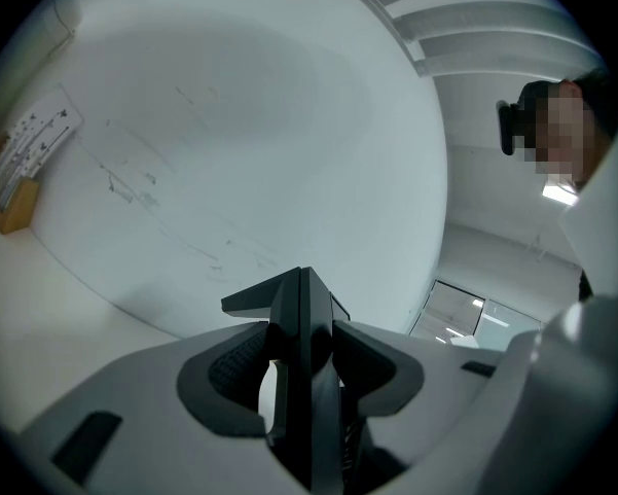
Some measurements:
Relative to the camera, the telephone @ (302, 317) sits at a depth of 10 centimetres.
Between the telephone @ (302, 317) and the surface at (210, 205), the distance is 16 centimetres.
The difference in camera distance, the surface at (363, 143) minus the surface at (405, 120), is -10 centimetres.
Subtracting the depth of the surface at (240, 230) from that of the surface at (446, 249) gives 203 centimetres.
